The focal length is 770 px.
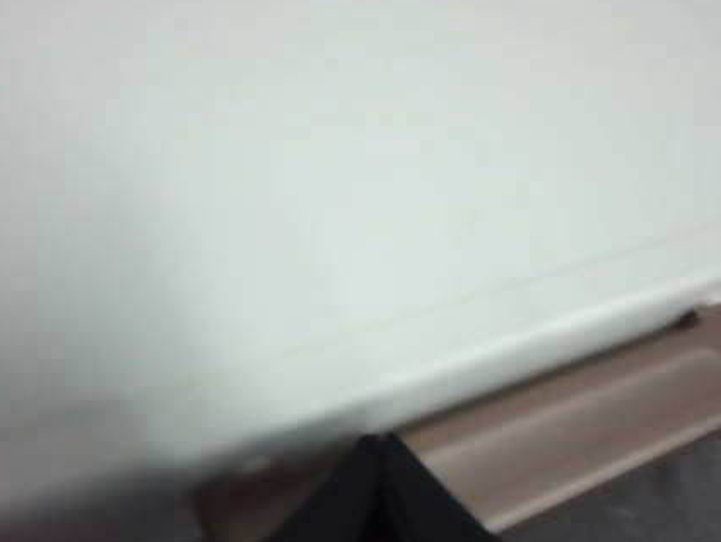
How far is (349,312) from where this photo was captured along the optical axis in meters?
0.149

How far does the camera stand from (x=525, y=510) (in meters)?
0.143

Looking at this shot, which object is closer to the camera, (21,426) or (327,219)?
(21,426)

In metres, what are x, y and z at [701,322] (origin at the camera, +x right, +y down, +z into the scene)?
(0.081, 0.012, 0.182)

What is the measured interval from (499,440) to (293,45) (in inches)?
4.46

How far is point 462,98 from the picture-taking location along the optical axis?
202 millimetres

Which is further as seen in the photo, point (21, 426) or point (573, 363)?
point (573, 363)

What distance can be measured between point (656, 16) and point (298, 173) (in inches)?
5.74

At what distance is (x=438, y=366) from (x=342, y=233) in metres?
0.036

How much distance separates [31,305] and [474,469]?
0.281 ft

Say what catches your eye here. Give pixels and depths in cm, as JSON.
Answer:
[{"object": "point", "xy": [373, 450], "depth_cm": 12.1}, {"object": "beige handle", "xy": [607, 416], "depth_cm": 16.1}]

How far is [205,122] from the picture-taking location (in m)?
0.177

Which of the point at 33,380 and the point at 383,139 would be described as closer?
the point at 33,380

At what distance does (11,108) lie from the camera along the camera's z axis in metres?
0.168

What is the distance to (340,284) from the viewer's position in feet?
0.503

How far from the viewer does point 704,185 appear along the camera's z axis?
198 millimetres

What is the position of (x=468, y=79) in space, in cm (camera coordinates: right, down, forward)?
(2.9, -5.1, 20.8)

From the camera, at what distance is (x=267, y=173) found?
170 mm
